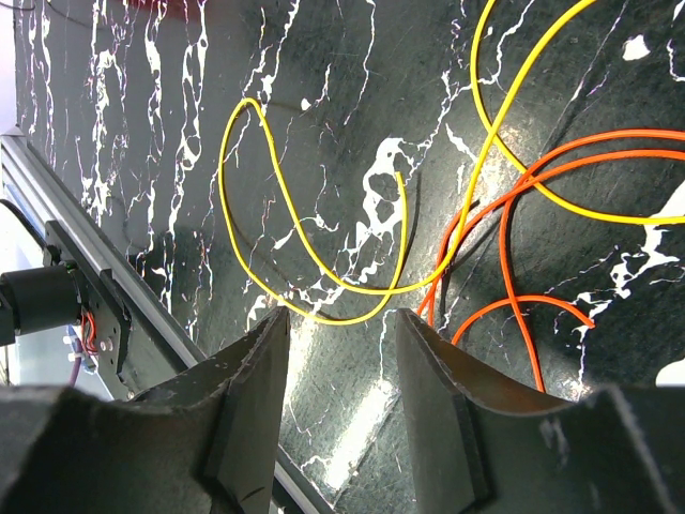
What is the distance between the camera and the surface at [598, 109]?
The camera is 0.129 metres from the surface at [598, 109].
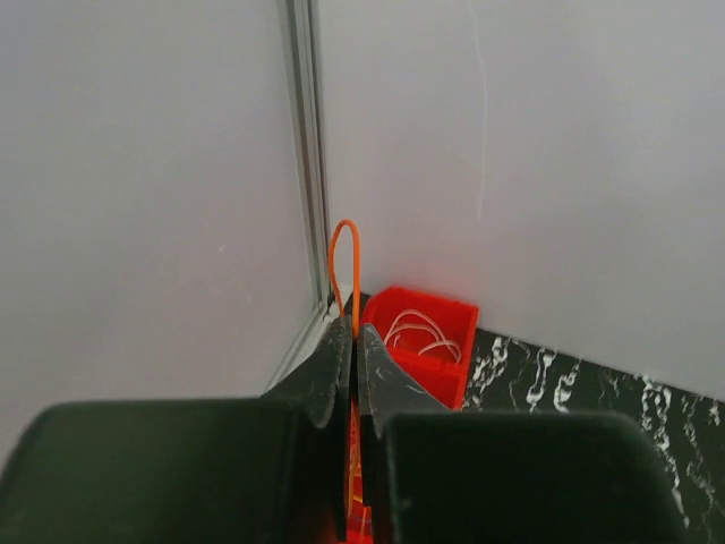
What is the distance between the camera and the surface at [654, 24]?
The camera is 0.375 metres from the surface at [654, 24].
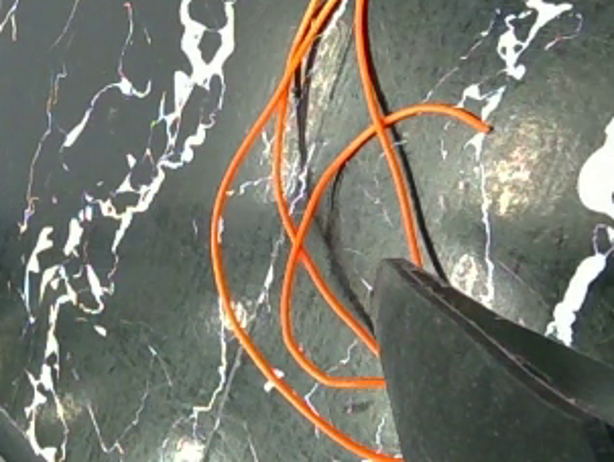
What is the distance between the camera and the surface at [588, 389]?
The camera is 0.092 metres from the surface at [588, 389].
